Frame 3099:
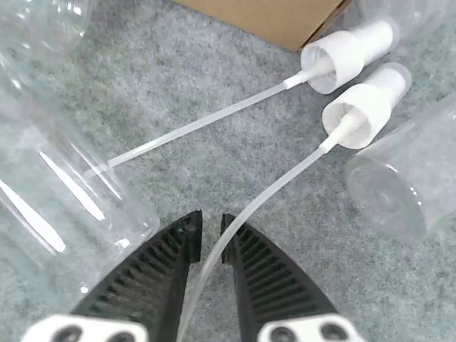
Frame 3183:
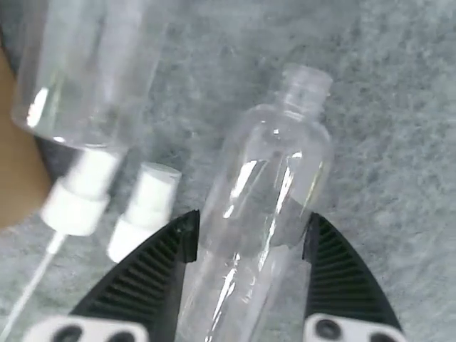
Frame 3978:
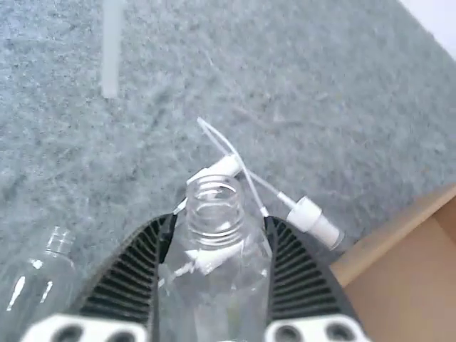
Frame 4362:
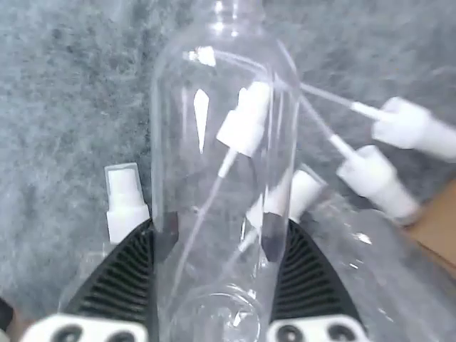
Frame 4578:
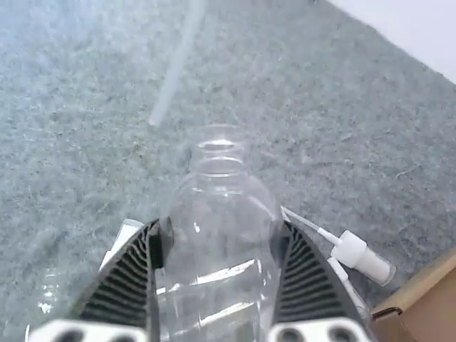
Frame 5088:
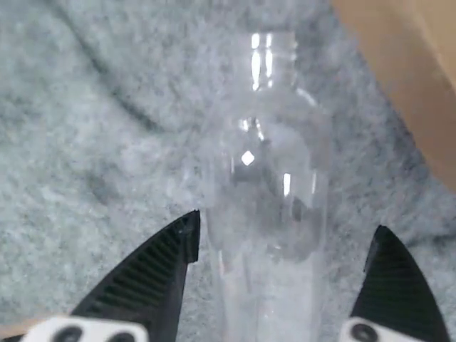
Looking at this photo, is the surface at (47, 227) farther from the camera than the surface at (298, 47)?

Yes.

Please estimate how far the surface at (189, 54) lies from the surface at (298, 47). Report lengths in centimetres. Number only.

3.9

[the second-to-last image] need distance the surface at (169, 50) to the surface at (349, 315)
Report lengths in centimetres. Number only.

35.0

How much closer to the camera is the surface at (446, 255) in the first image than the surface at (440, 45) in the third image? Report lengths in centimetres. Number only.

20.5

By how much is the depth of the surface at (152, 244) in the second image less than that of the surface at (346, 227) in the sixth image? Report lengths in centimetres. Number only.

3.9

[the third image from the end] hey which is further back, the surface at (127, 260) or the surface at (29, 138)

surface at (29, 138)

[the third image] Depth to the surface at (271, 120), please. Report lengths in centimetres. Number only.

30.8

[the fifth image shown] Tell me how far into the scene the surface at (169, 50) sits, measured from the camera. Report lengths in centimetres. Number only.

37.1

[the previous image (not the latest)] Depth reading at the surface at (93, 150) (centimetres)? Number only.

29.0

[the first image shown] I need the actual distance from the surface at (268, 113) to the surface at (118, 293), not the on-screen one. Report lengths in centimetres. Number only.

11.5

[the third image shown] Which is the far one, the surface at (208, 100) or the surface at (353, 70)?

surface at (353, 70)

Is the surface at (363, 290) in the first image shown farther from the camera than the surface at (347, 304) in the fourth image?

Yes.

